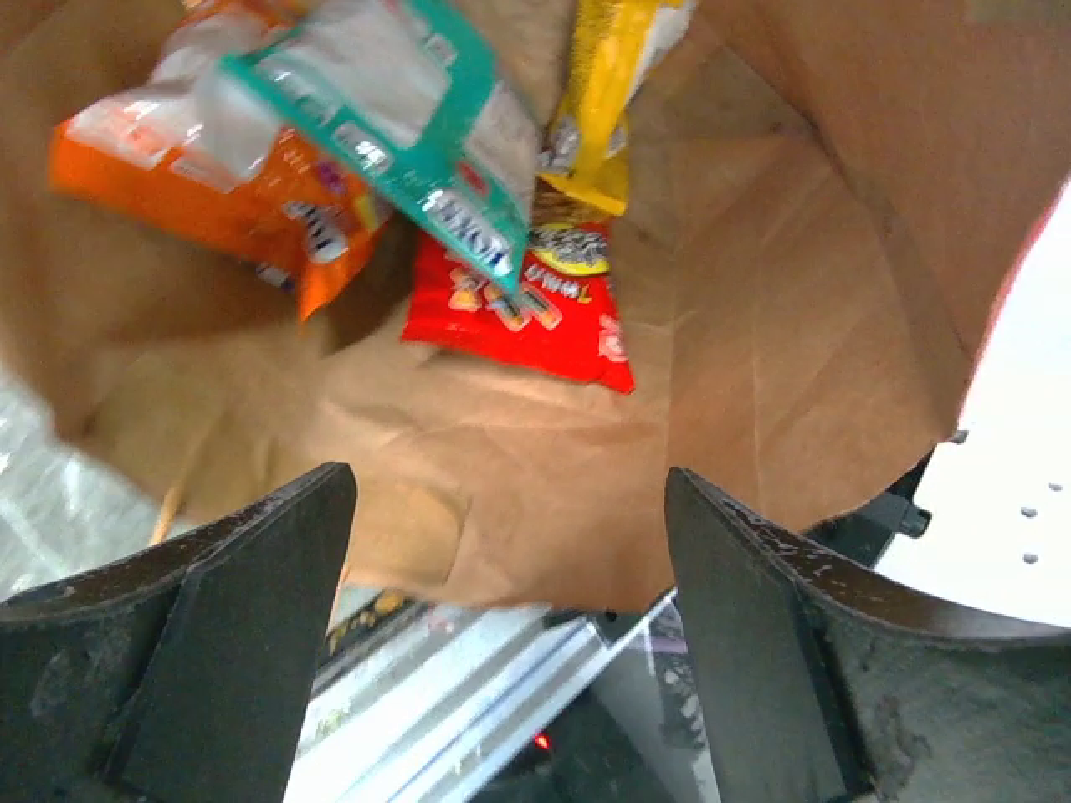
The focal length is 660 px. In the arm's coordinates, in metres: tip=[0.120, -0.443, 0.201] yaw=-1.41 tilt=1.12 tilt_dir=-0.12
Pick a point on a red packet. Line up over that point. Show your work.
Red packet: at (527, 318)
Going straight down, the gripper lands at: (375, 503)
Offset right in the picture ≈ 0.060 m
Offset up in the picture ≈ 0.082 m
Picture right, in the arm's axes = (cos(yaw), sin(yaw)) = (cos(-1.41), sin(-1.41)) = (0.160, -0.987)
Picture up, in the arm's axes = (-sin(yaw), cos(yaw)) = (0.987, 0.160)
Move = offset right × picture right + offset up × picture up = 0.060 × (0.160, -0.987) + 0.082 × (0.987, 0.160) = (0.091, -0.046) m
Target = tip + move = (0.120, -0.443) + (0.091, -0.046) = (0.211, -0.489) m
Length of the move = √(0.091² + (-0.046)²) = 0.102 m
Lined up before moving (within 0.02 m)? 0.102 ≥ 0.02, so no
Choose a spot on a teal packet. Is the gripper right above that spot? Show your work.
Teal packet: at (402, 117)
Going straight down, the gripper lands at: (375, 503)
Offset right in the picture ≈ -0.006 m (as if seen from straight overhead; perspective puts the point's pixel right of the landing spot)
Offset up in the picture ≈ 0.150 m
Picture right, in the arm's axes = (cos(yaw), sin(yaw)) = (cos(-1.41), sin(-1.41)) = (0.160, -0.987)
Picture up, in the arm's axes = (-sin(yaw), cos(yaw)) = (0.987, 0.160)
Move = offset right × picture right + offset up × picture up = -0.006 × (0.160, -0.987) + 0.150 × (0.987, 0.160) = (0.147, 0.030) m
Target = tip + move = (0.120, -0.443) + (0.147, 0.030) = (0.267, -0.413) m
Length of the move = √(0.147² + 0.030²) = 0.150 m
Lined up (within 0.02 m)? 0.150 ≥ 0.02, so no
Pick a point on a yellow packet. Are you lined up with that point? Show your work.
Yellow packet: at (611, 84)
Going straight down, the gripper lands at: (375, 503)
Offset right in the picture ≈ 0.100 m
Offset up in the picture ≈ 0.206 m
Picture right, in the arm's axes = (cos(yaw), sin(yaw)) = (cos(-1.41), sin(-1.41)) = (0.160, -0.987)
Picture up, in the arm's axes = (-sin(yaw), cos(yaw)) = (0.987, 0.160)
Move = offset right × picture right + offset up × picture up = 0.100 × (0.160, -0.987) + 0.206 × (0.987, 0.160) = (0.219, -0.066) m
Target = tip + move = (0.120, -0.443) + (0.219, -0.066) = (0.339, -0.509) m
Length of the move = √(0.219² + (-0.066)²) = 0.229 m
Lined up (within 0.02 m)? 0.229 ≥ 0.02, so no
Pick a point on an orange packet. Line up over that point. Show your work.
Orange packet: at (184, 168)
Going straight down, the gripper lands at: (375, 503)
Offset right in the picture ≈ -0.080 m
Offset up in the picture ≈ 0.119 m
Picture right, in the arm's axes = (cos(yaw), sin(yaw)) = (cos(-1.41), sin(-1.41)) = (0.160, -0.987)
Picture up, in the arm's axes = (-sin(yaw), cos(yaw)) = (0.987, 0.160)
Move = offset right × picture right + offset up × picture up = -0.080 × (0.160, -0.987) + 0.119 × (0.987, 0.160) = (0.105, 0.098) m
Target = tip + move = (0.120, -0.443) + (0.105, 0.098) = (0.225, -0.345) m
Length of the move = √(0.105² + 0.098²) = 0.144 m
Lined up before moving (within 0.02 m)? 0.144 ≥ 0.02, so no
